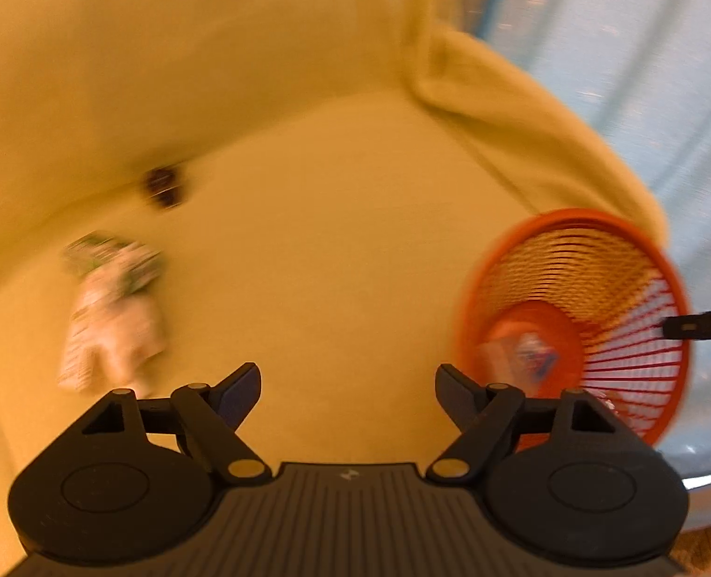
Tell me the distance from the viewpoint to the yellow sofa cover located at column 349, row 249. 412 millimeters.
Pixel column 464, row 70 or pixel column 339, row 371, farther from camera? Pixel column 464, row 70.
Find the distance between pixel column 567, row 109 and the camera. 392 millimeters.
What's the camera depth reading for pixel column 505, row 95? 442 millimeters.
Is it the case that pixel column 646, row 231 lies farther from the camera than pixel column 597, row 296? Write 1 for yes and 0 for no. 1
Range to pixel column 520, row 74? 419 millimeters.
